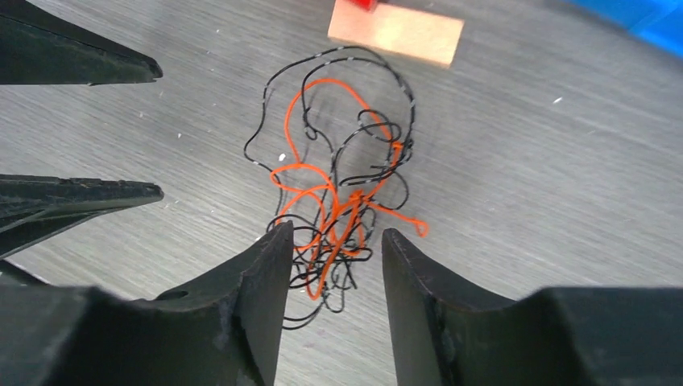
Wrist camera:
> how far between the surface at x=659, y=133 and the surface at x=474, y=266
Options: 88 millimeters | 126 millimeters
126 millimeters
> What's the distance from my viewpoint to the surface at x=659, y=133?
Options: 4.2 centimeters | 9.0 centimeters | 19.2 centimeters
19.2 centimeters
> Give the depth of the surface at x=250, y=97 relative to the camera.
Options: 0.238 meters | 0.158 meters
0.238 meters
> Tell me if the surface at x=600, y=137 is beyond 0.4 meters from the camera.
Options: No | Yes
No
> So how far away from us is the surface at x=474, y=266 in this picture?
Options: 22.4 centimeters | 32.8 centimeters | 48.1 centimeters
22.4 centimeters
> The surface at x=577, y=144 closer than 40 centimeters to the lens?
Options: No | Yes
Yes
